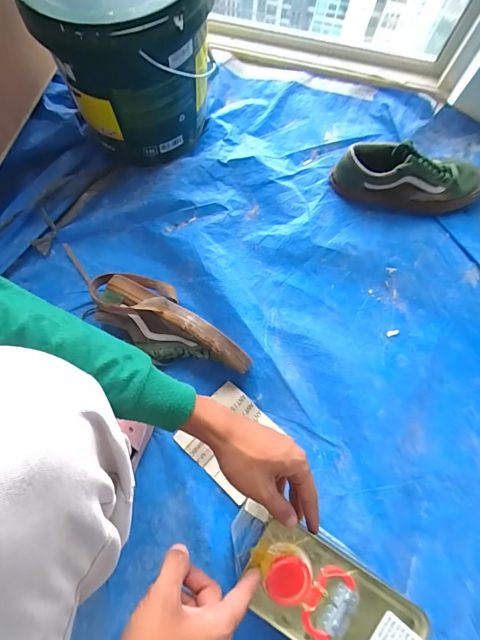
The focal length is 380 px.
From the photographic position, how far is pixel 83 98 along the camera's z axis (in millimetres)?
629

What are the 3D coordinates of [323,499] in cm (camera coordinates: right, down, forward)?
(13.1, 28.9, 64.3)

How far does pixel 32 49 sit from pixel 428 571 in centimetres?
107.1

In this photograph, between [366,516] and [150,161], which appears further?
[150,161]

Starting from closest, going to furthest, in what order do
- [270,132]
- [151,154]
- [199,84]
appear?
1. [199,84]
2. [151,154]
3. [270,132]

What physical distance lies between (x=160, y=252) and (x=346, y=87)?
586mm

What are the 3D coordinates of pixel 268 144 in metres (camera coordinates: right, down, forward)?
(0.060, -0.394, 0.850)

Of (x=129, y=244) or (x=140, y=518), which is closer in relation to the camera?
(x=140, y=518)

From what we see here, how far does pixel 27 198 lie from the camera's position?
72.9cm

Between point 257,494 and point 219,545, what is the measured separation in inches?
11.56

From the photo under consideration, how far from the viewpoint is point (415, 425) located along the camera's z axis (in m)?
0.666

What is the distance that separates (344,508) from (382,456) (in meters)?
0.103

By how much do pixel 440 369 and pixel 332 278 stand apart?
24.5cm

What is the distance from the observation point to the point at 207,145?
2.734 ft

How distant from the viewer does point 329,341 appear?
2.322 feet

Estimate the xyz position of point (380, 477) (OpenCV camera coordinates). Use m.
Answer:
(0.217, 0.247, 0.637)

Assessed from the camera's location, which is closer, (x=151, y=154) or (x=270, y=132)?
(x=151, y=154)

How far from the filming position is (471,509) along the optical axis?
2.136ft

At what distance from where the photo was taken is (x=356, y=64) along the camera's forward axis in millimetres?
934

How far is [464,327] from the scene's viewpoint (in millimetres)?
740

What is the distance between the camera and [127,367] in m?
0.326

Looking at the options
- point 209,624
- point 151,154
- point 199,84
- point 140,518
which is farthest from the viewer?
point 151,154

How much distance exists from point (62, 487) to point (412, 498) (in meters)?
0.629
